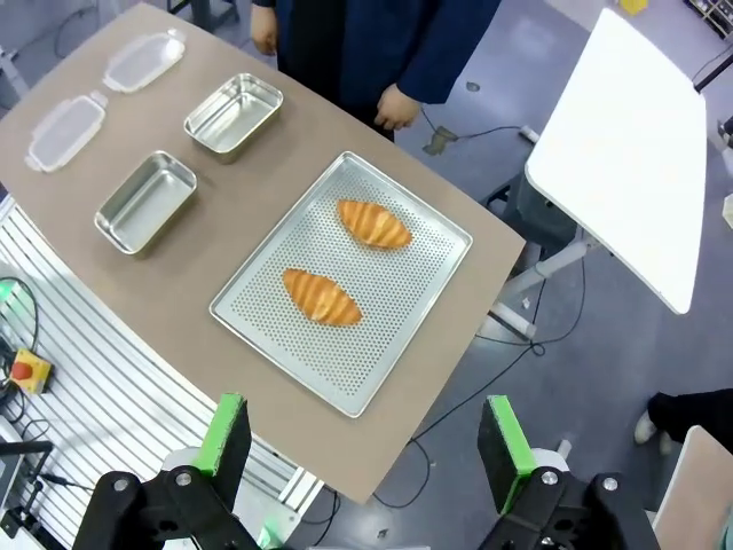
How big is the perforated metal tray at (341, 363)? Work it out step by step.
Real size ~ 31.0 cm
Endpoints: (273, 229), (416, 330)
Apparent size = sqrt((416 - 273)**2 + (330 - 229)**2) = 175 px
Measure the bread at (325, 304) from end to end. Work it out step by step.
Real size ~ 13.1 cm
Endpoints: (291, 269), (346, 325)
Apparent size = sqrt((346 - 291)**2 + (325 - 269)**2) = 78 px
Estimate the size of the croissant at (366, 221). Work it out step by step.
Real size ~ 14.1 cm
Endpoints: (338, 204), (406, 244)
Apparent size = sqrt((406 - 338)**2 + (244 - 204)**2) = 79 px
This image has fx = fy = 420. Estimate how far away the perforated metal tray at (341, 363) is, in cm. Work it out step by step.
Distance = focal length * real size / apparent size = 420 * 31.0 / 175 = 74.4 cm
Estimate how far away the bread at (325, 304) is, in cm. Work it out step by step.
Distance = focal length * real size / apparent size = 420 * 13.1 / 78 = 70.5 cm
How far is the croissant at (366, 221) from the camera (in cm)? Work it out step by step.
Distance = focal length * real size / apparent size = 420 * 14.1 / 79 = 75.0 cm
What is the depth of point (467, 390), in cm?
162.7
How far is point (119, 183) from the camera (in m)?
0.697
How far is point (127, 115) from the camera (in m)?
0.741
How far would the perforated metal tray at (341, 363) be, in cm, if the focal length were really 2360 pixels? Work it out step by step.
Distance = focal length * real size / apparent size = 2360 * 31.0 / 175 = 418.1 cm
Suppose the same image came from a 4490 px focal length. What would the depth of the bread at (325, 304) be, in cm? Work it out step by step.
Distance = focal length * real size / apparent size = 4490 * 13.1 / 78 = 754.1 cm
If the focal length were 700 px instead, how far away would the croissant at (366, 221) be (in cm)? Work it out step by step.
Distance = focal length * real size / apparent size = 700 * 14.1 / 79 = 124.9 cm
